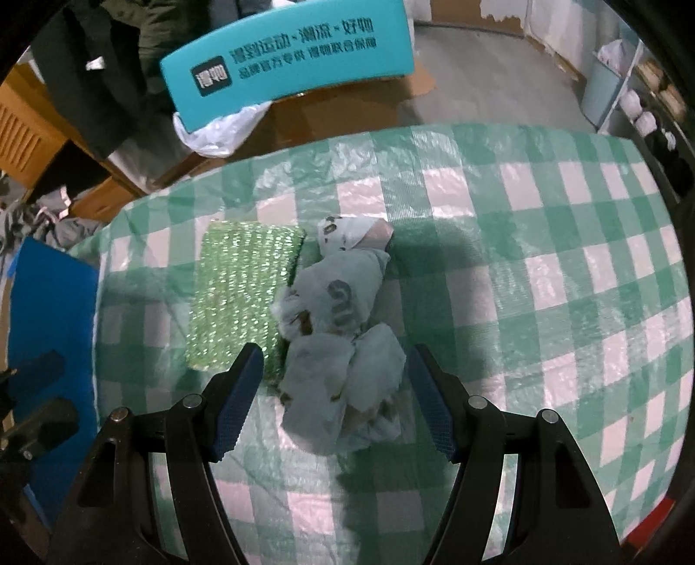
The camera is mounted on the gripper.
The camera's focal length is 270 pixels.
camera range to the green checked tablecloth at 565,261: 5 in
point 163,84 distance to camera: 10 in
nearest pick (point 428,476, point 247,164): point 428,476
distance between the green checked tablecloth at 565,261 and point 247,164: 10 in
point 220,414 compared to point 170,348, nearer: point 220,414
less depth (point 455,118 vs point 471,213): point 471,213
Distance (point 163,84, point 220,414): 17 in
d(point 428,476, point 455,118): 32 in
